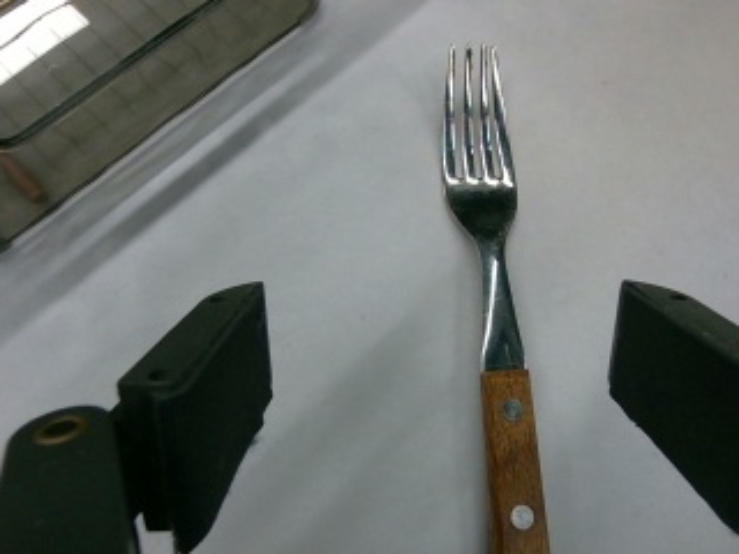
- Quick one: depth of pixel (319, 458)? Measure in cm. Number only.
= 14.2
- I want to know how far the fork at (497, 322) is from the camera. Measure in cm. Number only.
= 14.9
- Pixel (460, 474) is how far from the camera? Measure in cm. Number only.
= 13.9
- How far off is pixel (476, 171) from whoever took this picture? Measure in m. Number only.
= 0.167
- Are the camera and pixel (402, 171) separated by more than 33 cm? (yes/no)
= no
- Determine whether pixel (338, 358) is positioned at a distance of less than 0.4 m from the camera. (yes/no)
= yes
